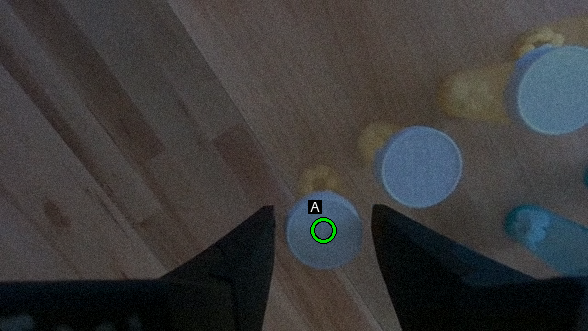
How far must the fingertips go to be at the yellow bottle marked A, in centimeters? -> roughly 1.0 centimeters
